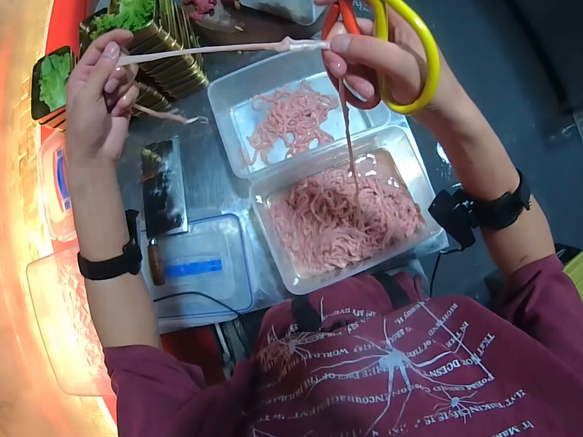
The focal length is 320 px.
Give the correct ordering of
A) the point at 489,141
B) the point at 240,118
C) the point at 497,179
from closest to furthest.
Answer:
the point at 489,141, the point at 497,179, the point at 240,118

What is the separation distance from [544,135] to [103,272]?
5.898 feet

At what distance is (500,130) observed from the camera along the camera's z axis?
1.37 m

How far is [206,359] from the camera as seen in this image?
1.03 meters

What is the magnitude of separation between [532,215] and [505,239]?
1.63 inches

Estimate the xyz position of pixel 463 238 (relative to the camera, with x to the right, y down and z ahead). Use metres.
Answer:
(0.188, 0.022, 0.314)

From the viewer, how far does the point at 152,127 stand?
723 mm

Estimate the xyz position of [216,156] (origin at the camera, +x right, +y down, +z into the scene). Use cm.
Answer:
(-16.5, -13.5, 67.9)

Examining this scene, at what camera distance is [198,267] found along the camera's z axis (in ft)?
2.19

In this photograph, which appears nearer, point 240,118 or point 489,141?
point 489,141

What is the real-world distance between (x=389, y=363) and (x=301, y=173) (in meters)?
0.43

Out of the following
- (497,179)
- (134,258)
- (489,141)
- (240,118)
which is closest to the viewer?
(489,141)

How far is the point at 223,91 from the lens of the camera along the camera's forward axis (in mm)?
692

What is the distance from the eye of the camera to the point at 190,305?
66.4 centimetres

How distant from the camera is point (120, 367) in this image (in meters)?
0.29

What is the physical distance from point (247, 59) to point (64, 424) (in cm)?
156.4

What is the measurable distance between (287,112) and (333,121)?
10.0 centimetres

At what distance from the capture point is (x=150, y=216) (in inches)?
26.80

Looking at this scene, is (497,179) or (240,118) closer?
(497,179)

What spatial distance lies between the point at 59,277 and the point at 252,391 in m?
0.67

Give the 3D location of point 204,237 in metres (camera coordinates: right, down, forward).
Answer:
(-0.190, 0.041, 0.680)

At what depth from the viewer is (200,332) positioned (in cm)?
102.7

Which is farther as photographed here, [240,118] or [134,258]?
[240,118]
